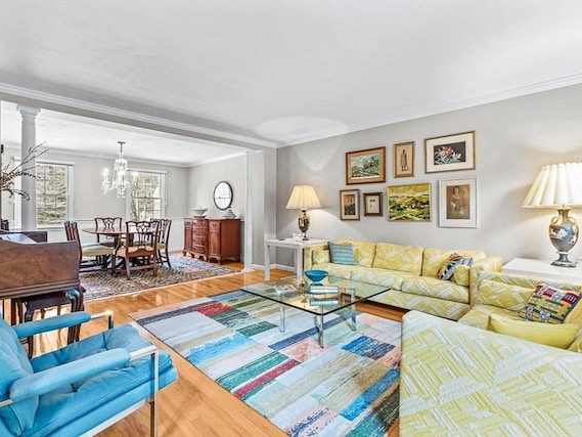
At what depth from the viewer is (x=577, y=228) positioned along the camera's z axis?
279 cm

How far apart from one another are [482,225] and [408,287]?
3.92ft

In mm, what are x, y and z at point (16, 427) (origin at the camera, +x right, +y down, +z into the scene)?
(-982, 748, 1122)

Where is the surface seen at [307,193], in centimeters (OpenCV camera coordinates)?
(26, -40, 497)

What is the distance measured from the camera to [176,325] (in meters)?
3.09

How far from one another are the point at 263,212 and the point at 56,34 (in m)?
3.97

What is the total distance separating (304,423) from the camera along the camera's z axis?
5.56ft

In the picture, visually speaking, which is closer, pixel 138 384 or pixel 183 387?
pixel 138 384

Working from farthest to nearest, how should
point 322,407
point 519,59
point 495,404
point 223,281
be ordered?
point 223,281 > point 519,59 > point 322,407 > point 495,404

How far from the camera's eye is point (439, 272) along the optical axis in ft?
11.1

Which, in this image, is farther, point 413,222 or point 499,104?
point 413,222

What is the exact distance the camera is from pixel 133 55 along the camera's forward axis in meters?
2.61

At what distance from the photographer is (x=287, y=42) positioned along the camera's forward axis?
238cm

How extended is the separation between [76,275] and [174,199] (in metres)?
6.78

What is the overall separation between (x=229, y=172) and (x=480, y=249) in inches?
219

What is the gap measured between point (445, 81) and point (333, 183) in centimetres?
228

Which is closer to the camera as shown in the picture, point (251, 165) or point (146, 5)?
point (146, 5)

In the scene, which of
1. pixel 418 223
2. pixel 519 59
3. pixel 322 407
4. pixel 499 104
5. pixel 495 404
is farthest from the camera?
pixel 418 223

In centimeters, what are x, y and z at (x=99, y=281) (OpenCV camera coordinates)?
(-301, 100, 491)

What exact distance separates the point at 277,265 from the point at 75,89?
4031mm

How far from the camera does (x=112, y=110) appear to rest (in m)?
3.90

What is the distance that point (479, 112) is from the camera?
358 centimetres

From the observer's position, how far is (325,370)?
7.23 ft
